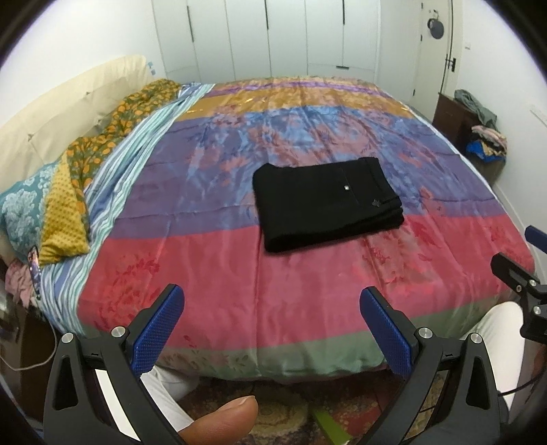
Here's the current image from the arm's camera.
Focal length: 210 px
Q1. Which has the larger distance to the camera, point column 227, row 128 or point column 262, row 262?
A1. point column 227, row 128

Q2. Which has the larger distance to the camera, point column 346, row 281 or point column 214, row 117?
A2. point column 214, row 117

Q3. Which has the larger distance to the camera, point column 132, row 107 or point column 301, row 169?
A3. point column 132, row 107

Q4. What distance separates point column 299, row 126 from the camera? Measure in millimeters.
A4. roughly 716mm

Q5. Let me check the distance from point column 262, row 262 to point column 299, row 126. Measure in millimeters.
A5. roughly 563mm

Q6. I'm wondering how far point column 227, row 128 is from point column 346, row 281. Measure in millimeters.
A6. roughly 696mm

